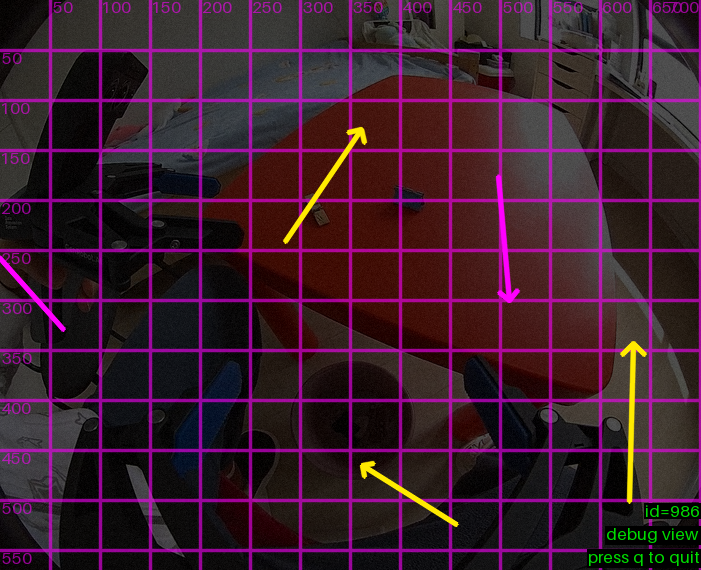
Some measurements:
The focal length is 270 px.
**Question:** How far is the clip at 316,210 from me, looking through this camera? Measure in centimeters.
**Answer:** 28.2 centimeters.

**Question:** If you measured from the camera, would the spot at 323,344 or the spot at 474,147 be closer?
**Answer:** The spot at 474,147.

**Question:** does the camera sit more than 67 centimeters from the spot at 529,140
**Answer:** No.

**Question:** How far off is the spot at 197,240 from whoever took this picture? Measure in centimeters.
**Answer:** 11.2 centimeters.

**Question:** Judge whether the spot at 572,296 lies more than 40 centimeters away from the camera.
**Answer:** No.

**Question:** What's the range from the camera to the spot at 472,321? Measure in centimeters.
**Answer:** 19.5 centimeters.

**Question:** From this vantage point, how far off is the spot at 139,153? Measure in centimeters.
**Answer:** 87.1 centimeters.

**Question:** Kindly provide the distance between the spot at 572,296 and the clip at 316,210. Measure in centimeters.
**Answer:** 27.6 centimeters.

